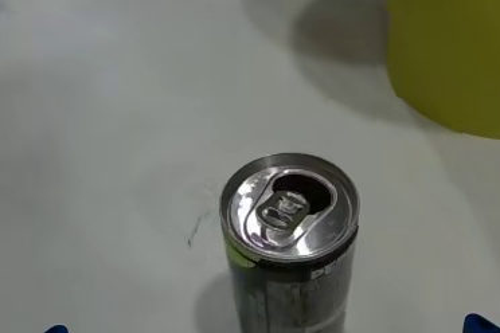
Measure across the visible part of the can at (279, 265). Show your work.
Real span ≈ 4.6 cm
Edge pixels: (229, 265), (351, 265)
Apparent span = 351 − 229 = 122 px
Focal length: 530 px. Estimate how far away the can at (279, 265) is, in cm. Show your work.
Depth = focal length × real span ÷ apparent span = 530 × 4.6 ÷ 122 = 20.0 cm
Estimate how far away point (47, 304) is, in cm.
28.3
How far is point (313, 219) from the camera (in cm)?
19.3
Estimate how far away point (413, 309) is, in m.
0.28
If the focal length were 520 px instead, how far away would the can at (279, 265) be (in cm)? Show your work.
Depth = focal length × real span ÷ apparent span = 520 × 4.6 ÷ 122 = 19.6 cm
